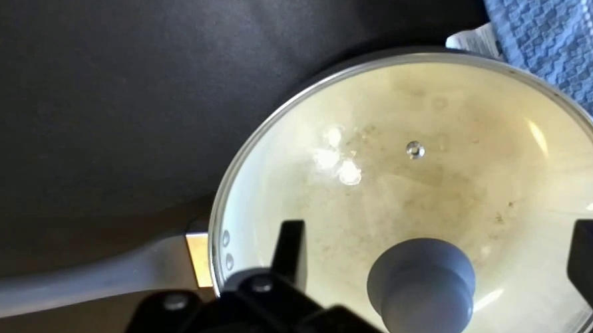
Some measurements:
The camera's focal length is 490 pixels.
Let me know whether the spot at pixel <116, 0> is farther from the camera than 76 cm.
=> no
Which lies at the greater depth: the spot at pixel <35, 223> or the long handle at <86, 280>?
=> the spot at pixel <35, 223>
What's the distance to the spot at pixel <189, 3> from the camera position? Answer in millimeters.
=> 330 mm
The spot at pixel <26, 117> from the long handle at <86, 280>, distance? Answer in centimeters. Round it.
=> 13 cm
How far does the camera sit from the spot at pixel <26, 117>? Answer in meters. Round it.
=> 0.37 m
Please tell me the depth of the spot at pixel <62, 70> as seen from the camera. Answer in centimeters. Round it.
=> 35 cm
